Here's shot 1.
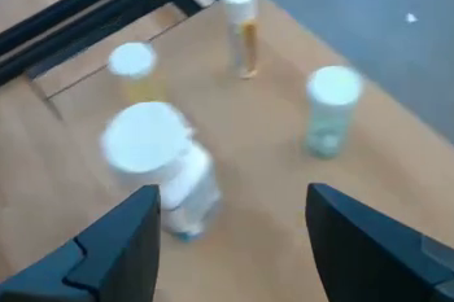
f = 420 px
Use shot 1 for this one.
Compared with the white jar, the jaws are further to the right in the image.
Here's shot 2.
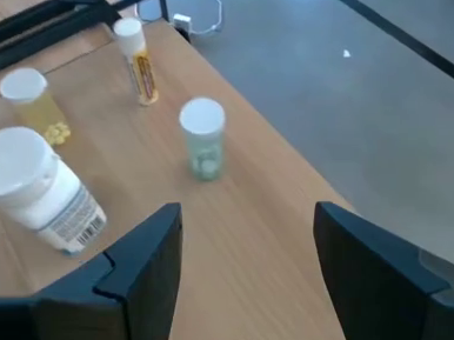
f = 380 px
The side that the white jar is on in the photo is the left.
